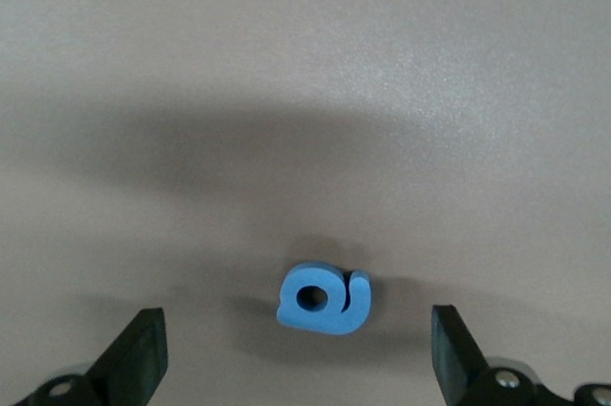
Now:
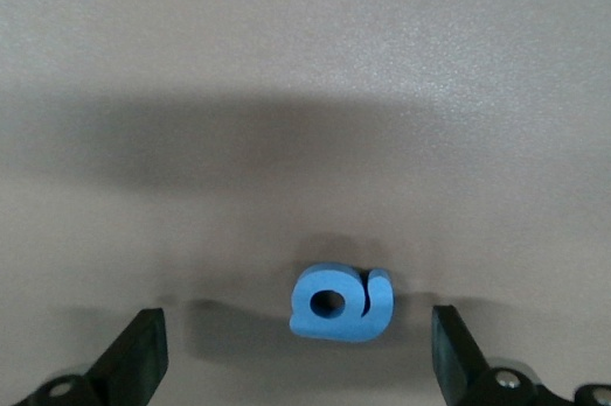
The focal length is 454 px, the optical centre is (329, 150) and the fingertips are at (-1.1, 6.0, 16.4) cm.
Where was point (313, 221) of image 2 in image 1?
[305, 223]
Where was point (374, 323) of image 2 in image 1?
[352, 318]
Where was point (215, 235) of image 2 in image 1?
[216, 231]
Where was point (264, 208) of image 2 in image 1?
[262, 209]
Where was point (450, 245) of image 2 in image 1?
[426, 254]
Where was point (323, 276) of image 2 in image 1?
[309, 273]
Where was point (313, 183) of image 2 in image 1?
[307, 190]
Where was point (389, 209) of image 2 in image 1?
[374, 217]
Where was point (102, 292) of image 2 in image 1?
[109, 281]
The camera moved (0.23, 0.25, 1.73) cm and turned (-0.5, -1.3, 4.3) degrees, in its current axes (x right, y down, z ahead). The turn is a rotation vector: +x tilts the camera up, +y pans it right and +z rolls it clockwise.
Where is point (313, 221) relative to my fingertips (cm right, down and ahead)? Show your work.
Same point in image 1: (305, 223)
Lens distortion: small
With the camera's turn undone = (305, 223) rotated by (0.5, 1.3, -4.3) degrees = (321, 220)
Parallax in x = 321 − 313 = 8 px, too small to triangulate
Depth by eye ≈ 14.8 cm
Right of the camera = (x − centre x) × depth ÷ focal length = (313 − 329) × 14.8 ÷ 454 = -0.5 cm
Down from the camera = (y − centre y) × depth ÷ focal length = (221 − 150) × 14.8 ÷ 454 = 2.3 cm
From the fingertips = (right, down, depth) − fingertips = (-0.5, 2.3, 14.8) − (-1.1, 6.0, 16.4) = (0.6, -3.7, -1.6) cm
Between the fingers? no
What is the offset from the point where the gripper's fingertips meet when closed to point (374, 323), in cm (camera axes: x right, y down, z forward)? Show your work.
Same point in image 1: (352, 318)
Lens distortion: small
With the camera's turn undone = (352, 318) rotated by (0.5, 1.3, -4.3) degrees = (375, 311)
Parallax in y = 311 − 323 = -12 px
Pixels from centre = 311 − 150 = 161 px
Depth = (focal length × move down − pixels from centre × move ahead) ÷ parallax = (454 × 0.25 − 161 × 1.73) ÷ (-12) = (113.5 − 278.53) ÷ (-12) = -165.03 ÷ (-12) = 13.8 cm
Right of the camera = (x − centre x) × depth ÷ focal length = (374 − 329) × 13.8 ÷ 454 = 1.4 cm
Down from the camera = (y − centre y) × depth ÷ focal length = (323 − 150) × 13.8 ÷ 454 = 5.3 cm
From the fingertips = (right, down, depth) − fingertips = (1.4, 5.3, 13.8) − (-1.1, 6.0, 16.4) = (2.5, -0.7, -2.6) cm
Between the fingers? maybe
